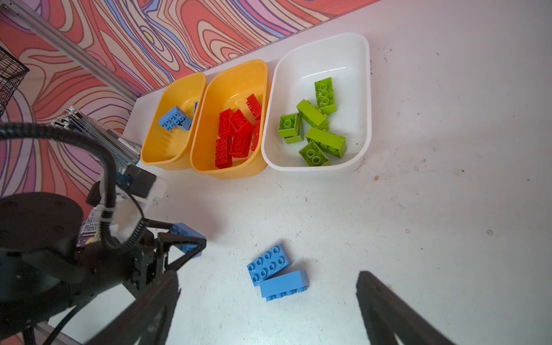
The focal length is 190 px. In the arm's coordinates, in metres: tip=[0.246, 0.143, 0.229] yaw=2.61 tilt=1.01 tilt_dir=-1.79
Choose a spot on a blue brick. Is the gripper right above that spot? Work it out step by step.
Blue brick: pixel (279, 286)
Going straight down, the gripper lands at: (331, 277)
Error right in the picture ~ -0.067 m
Error up in the picture ~ -0.010 m
Picture right, in the arm's axes = (cos(yaw), sin(yaw)) = (cos(2.61), sin(2.61)) = (-0.862, 0.507)
Picture up, in the arm's axes = (-sin(yaw), cos(yaw)) = (-0.507, -0.862)
Move = error right * picture right + error up * picture up = -0.067 * (-0.862, 0.507) + (-0.010) * (-0.507, -0.862) = (0.063, -0.025) m
Target = tip + move = (0.246, 0.143) + (0.063, -0.025) = (0.309, 0.118) m
Distance to move = sqrt(0.063**2 + (-0.025)**2) = 0.068 m
Lined up (within 0.02 m)? 0.068 >= 0.02, so no
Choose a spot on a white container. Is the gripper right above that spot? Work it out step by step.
White container: pixel (336, 56)
Going straight down, the gripper lands at: (331, 277)
Error right in the picture ~ 0.072 m
Error up in the picture ~ 0.352 m
Picture right, in the arm's axes = (cos(yaw), sin(yaw)) = (cos(2.61), sin(2.61)) = (-0.862, 0.507)
Picture up, in the arm's axes = (-sin(yaw), cos(yaw)) = (-0.507, -0.862)
Move = error right * picture right + error up * picture up = 0.072 * (-0.862, 0.507) + 0.352 * (-0.507, -0.862) = (-0.241, -0.267) m
Target = tip + move = (0.246, 0.143) + (-0.241, -0.267) = (0.005, -0.124) m
Distance to move = sqrt((-0.241)**2 + (-0.267)**2) = 0.360 m
Lined up (within 0.02 m)? 0.360 >= 0.02, so no
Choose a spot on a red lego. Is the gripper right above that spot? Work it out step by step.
Red lego: pixel (240, 122)
Going straight down, the gripper lands at: (331, 277)
Error right in the picture ~ -0.129 m
Error up in the picture ~ 0.262 m
Picture right, in the arm's axes = (cos(yaw), sin(yaw)) = (cos(2.61), sin(2.61)) = (-0.862, 0.507)
Picture up, in the arm's axes = (-sin(yaw), cos(yaw)) = (-0.507, -0.862)
Move = error right * picture right + error up * picture up = -0.129 * (-0.862, 0.507) + 0.262 * (-0.507, -0.862) = (-0.022, -0.291) m
Target = tip + move = (0.246, 0.143) + (-0.022, -0.291) = (0.224, -0.148) m
Distance to move = sqrt((-0.022)**2 + (-0.291)**2) = 0.292 m
Lined up (within 0.02 m)? 0.292 >= 0.02, so no
